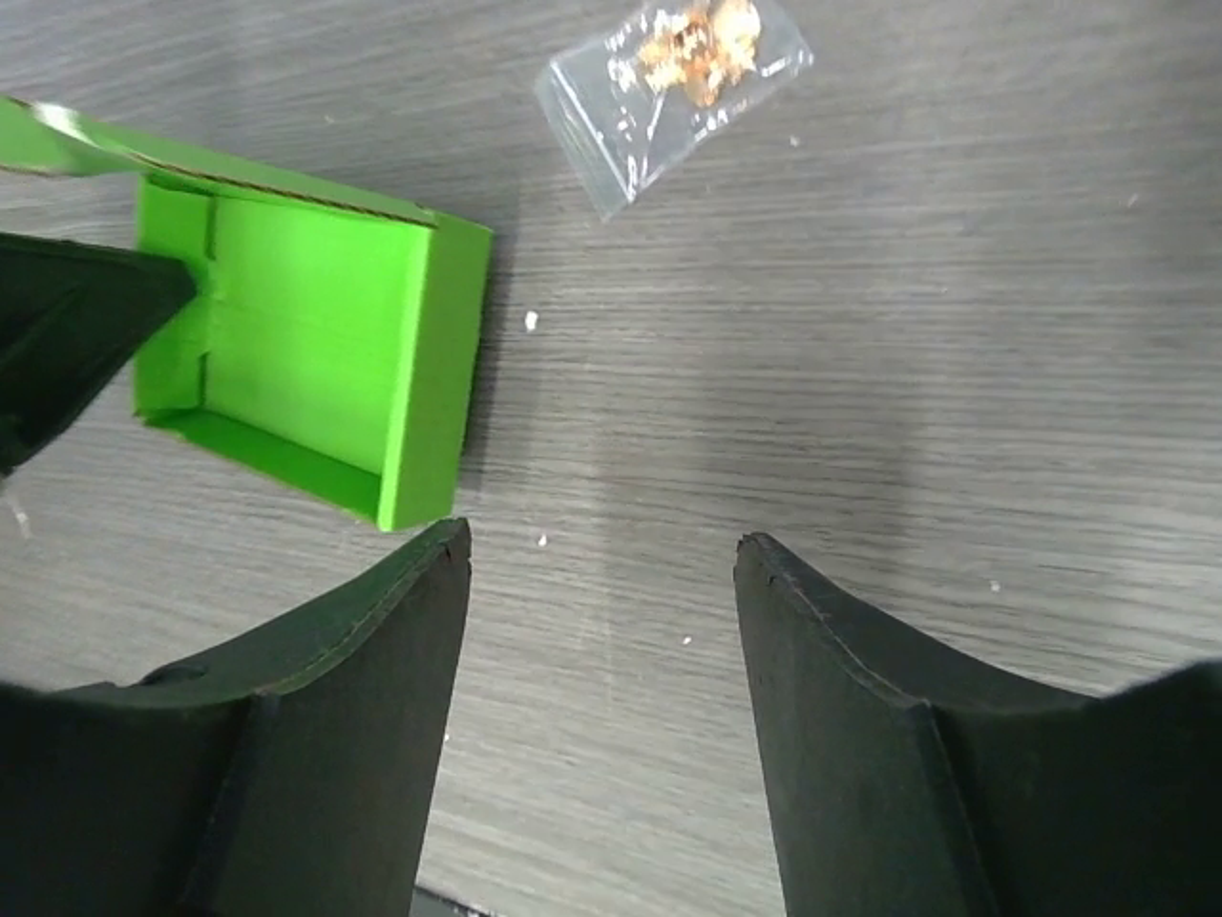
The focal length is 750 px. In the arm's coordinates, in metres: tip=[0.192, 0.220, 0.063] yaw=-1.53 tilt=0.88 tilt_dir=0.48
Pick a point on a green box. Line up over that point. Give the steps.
Green box: pixel (316, 363)
Where the gripper would land: (692, 510)
Gap right in the image ≈ -0.126 m
Gap up in the image ≈ 0.038 m
Image right, in the arm's axes = (cos(yaw), sin(yaw)) = (cos(-1.53), sin(-1.53)) = (0.041, -0.999)
Image up, in the arm's axes = (-sin(yaw), cos(yaw)) = (0.999, 0.041)
Move = gap right * image right + gap up * image up = -0.126 * (0.041, -0.999) + 0.038 * (0.999, 0.041) = (0.033, 0.127) m
Target = tip + move = (0.192, 0.220) + (0.033, 0.127) = (0.225, 0.347) m
Distance to move = sqrt(0.033^2 + 0.127^2) = 0.131 m
Lined up before moving (within 0.02 m)? 0.131 >= 0.02, so no
